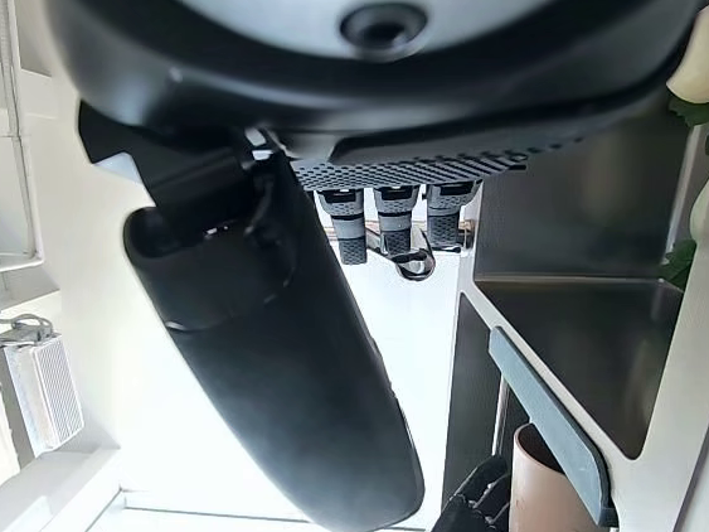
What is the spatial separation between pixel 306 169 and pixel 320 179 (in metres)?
0.01

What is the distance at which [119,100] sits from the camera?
5.0 cm

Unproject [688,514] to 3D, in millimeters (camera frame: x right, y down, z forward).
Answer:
(99, 74, 112)

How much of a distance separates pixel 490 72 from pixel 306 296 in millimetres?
43

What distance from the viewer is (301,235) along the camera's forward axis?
6.5 cm

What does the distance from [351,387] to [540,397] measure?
0.651ft

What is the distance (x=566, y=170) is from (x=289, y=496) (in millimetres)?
414

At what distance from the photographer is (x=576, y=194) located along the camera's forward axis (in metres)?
0.41

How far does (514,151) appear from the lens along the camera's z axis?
0.206 ft

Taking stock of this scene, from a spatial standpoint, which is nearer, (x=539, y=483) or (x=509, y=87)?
(x=509, y=87)

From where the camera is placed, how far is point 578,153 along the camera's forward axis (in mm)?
395

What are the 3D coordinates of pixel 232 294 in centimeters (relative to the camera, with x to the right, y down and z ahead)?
(-2.0, 0.5, 6.3)

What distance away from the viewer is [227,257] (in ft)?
0.20

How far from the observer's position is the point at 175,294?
0.06m

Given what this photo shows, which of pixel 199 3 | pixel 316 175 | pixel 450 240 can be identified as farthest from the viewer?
pixel 450 240

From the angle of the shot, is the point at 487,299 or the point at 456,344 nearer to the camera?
the point at 487,299

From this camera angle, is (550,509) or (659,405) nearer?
(659,405)

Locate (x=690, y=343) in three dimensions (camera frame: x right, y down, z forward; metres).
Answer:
(0.099, 0.023, 0.115)

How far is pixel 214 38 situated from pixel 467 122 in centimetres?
3.5

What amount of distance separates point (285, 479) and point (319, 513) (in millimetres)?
17

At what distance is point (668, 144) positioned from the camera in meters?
0.40

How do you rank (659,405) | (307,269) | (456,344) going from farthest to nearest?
(456,344) > (659,405) > (307,269)

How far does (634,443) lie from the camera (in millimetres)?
161
